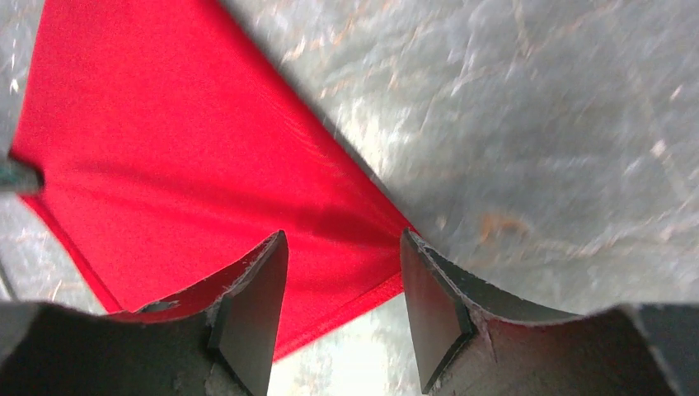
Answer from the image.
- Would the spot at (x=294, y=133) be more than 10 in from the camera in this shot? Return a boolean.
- false
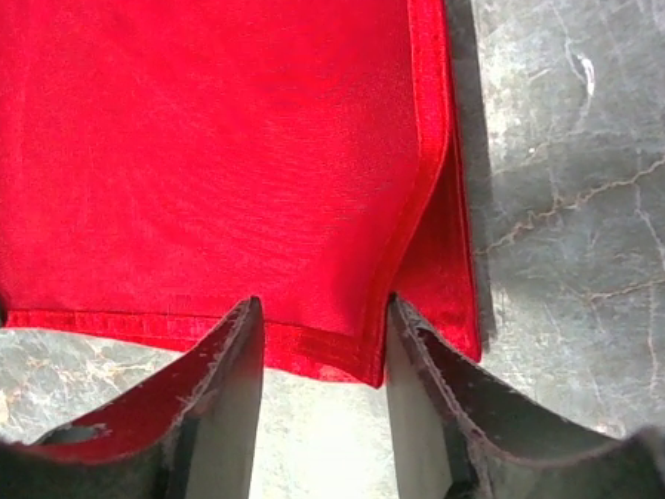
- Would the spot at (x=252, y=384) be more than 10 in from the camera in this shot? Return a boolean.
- false
